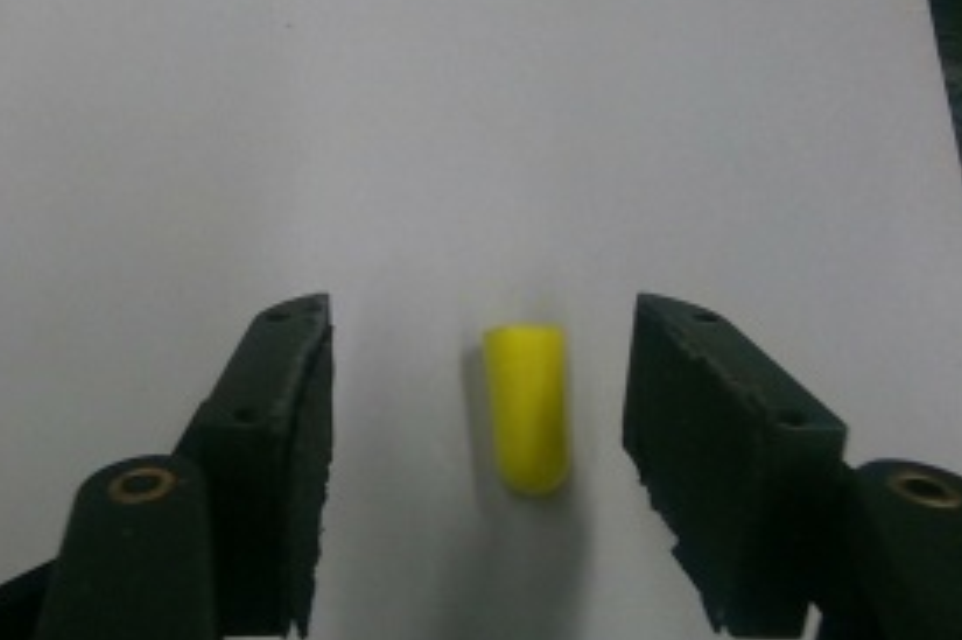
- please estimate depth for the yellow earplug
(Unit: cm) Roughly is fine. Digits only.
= 11
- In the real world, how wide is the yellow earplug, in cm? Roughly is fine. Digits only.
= 1
